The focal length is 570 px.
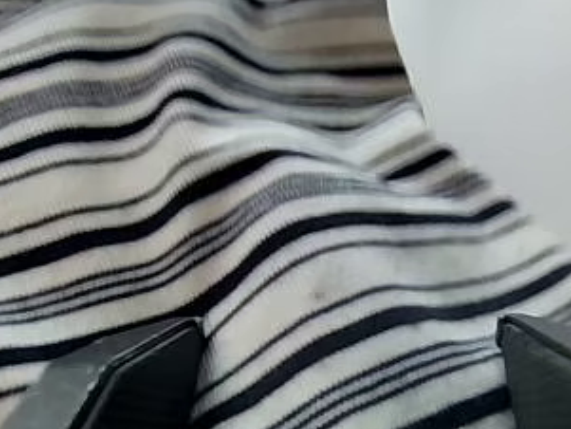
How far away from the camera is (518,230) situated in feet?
0.430

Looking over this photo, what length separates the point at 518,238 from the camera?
128 mm

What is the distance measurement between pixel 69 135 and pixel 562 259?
114mm

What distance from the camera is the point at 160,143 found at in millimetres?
134

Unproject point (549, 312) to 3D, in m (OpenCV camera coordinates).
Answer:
(0.053, 0.019, 0.109)

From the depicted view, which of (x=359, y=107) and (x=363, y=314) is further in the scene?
(x=359, y=107)

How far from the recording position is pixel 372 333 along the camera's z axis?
9.9cm

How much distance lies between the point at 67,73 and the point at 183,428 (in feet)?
0.329

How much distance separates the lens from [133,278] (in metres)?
0.107

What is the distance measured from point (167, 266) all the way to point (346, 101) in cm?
8.0

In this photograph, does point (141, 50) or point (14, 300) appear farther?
point (141, 50)

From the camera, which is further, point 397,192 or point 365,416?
point 397,192

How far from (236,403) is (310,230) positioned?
0.125 feet

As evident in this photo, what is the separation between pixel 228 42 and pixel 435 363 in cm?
11.0

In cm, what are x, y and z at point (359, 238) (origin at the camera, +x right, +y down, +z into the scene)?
(1.5, 0.5, 11.3)

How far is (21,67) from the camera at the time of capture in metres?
0.153

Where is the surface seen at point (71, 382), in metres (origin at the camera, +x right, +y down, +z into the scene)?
(-0.026, 0.020, 0.071)

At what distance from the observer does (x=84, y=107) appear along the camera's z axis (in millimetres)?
144

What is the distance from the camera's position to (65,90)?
14.8 cm

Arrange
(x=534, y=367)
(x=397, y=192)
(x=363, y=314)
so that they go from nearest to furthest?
(x=534, y=367) → (x=363, y=314) → (x=397, y=192)

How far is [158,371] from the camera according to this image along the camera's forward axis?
7.9 cm

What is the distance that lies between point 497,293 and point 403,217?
0.085ft

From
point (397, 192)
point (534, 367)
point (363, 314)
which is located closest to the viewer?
point (534, 367)
